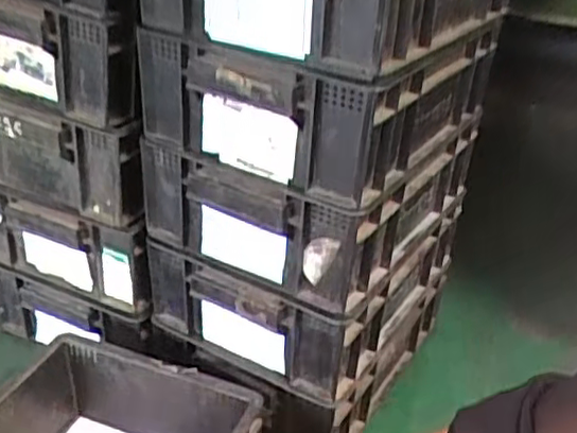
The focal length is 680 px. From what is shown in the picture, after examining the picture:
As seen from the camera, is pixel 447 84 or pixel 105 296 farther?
pixel 105 296

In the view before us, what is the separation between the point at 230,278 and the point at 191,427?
173mm

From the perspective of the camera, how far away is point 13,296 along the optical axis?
2.892 ft

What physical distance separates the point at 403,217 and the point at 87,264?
0.360m

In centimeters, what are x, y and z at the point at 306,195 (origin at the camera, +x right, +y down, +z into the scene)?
(1.5, -1.8, 58.4)

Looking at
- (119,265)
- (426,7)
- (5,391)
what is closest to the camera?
(426,7)

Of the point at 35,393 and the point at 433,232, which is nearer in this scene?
the point at 35,393

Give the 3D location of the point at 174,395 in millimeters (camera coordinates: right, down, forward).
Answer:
(-120, 188, 721)

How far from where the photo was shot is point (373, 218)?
59.8 cm

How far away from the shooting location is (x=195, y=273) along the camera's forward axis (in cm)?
70.5

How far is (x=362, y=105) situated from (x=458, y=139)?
280 mm

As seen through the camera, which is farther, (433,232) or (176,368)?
(433,232)

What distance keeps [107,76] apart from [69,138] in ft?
0.308

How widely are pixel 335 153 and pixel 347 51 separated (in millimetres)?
105

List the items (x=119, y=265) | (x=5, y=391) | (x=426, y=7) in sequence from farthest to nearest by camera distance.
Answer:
(x=119, y=265), (x=5, y=391), (x=426, y=7)

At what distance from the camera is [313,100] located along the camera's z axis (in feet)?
1.806

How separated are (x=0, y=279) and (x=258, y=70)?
0.515 metres

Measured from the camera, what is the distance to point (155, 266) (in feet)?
2.436

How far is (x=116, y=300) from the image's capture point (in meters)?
0.788

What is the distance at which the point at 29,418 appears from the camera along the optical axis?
707mm

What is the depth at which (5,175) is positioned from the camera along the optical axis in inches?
30.89

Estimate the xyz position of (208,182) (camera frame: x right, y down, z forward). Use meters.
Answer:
(-0.073, -0.032, 0.626)

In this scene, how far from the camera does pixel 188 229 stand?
2.250ft
